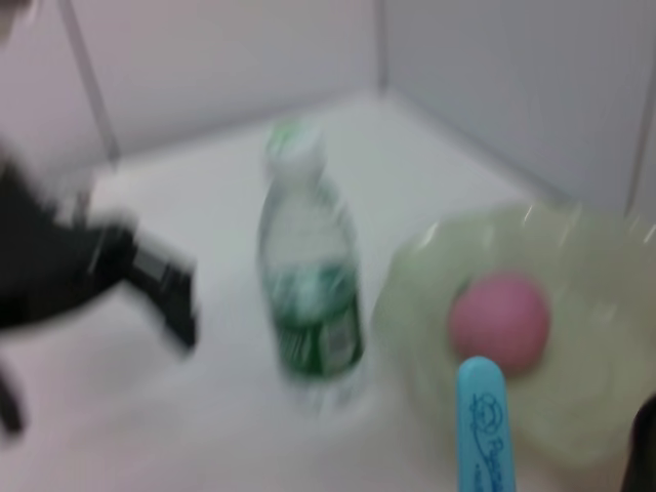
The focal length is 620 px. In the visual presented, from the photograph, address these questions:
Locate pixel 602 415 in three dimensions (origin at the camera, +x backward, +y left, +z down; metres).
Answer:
(-0.378, -0.161, 0.101)

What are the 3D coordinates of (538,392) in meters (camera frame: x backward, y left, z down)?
(-0.397, -0.130, 0.092)

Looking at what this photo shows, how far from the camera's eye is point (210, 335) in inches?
18.80

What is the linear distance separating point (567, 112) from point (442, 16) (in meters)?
0.197

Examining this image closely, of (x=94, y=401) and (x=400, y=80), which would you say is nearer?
(x=94, y=401)

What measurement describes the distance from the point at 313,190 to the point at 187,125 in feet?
1.684

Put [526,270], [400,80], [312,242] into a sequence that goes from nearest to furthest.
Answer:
[312,242] → [526,270] → [400,80]

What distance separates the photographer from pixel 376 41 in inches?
31.50

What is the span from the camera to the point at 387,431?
1.277 feet

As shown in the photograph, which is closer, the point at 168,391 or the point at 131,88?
the point at 168,391

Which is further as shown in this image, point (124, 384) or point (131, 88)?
point (131, 88)

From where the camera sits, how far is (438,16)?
2.177 ft

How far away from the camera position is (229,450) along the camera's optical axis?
0.391 m

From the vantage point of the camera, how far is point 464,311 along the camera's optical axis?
0.400 meters

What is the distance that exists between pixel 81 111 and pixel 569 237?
1.863 feet

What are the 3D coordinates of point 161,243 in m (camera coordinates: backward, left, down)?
(-0.587, 0.163, -0.004)

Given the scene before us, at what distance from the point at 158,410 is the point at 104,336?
0.100 metres

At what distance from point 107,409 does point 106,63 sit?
1.482ft

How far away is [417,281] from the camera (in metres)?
0.442

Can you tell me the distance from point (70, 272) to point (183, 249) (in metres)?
0.293

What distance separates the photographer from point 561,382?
0.401m

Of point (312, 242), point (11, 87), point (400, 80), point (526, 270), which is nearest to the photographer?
point (312, 242)

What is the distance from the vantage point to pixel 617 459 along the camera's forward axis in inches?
13.86
